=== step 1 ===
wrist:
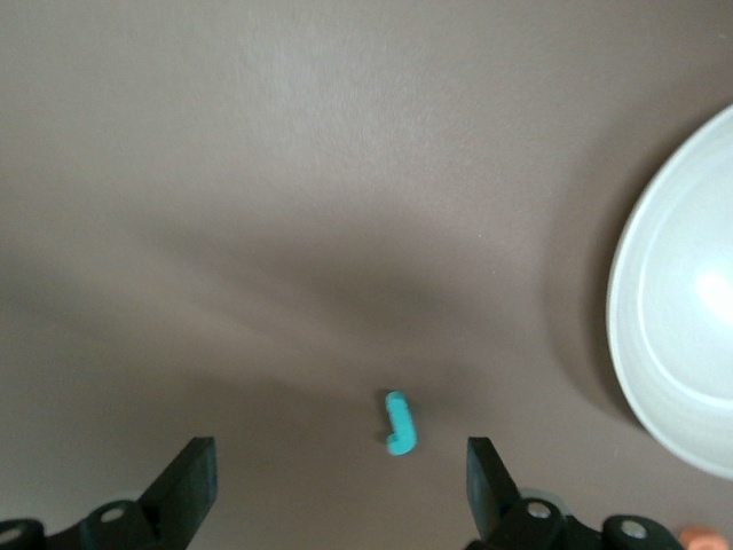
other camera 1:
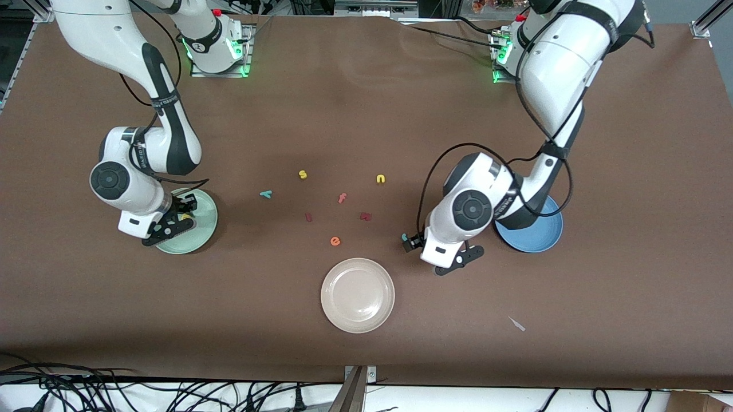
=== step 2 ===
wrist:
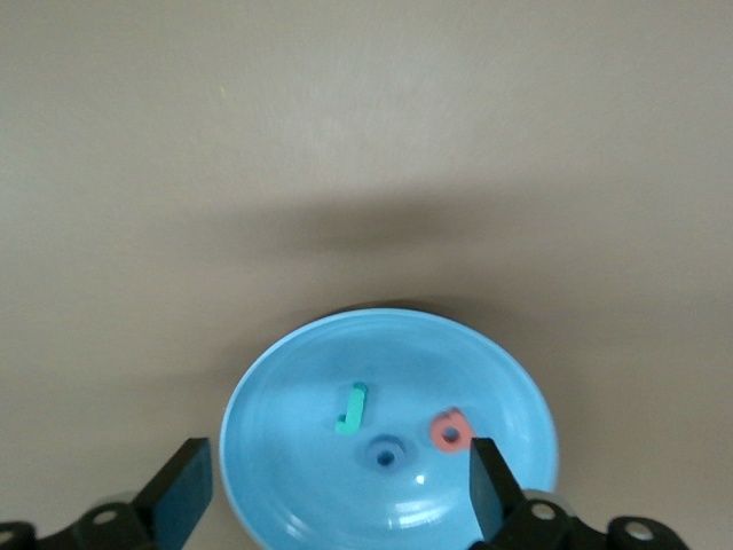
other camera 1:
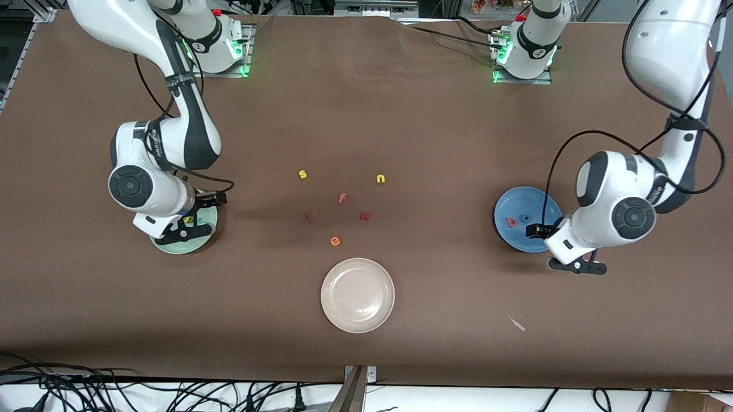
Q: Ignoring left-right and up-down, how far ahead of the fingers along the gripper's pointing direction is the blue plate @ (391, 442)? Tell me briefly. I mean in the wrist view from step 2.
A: 10.6cm more.
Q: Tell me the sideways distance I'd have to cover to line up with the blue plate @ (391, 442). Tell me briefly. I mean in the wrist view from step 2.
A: 2.3cm right, more or less.
